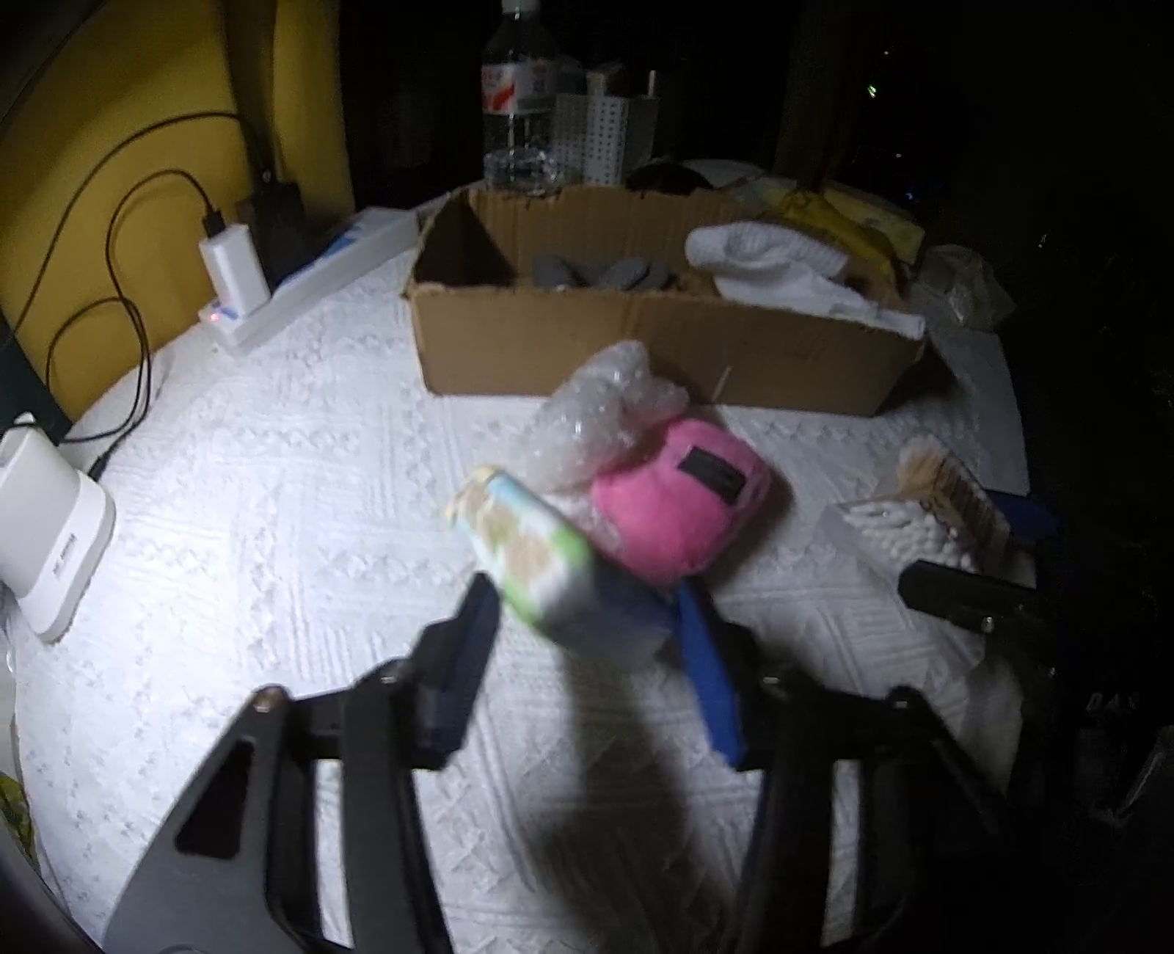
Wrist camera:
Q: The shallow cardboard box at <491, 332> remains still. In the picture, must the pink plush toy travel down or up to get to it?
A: Up
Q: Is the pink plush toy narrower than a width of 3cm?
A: No
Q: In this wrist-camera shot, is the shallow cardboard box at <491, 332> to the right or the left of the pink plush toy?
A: Left
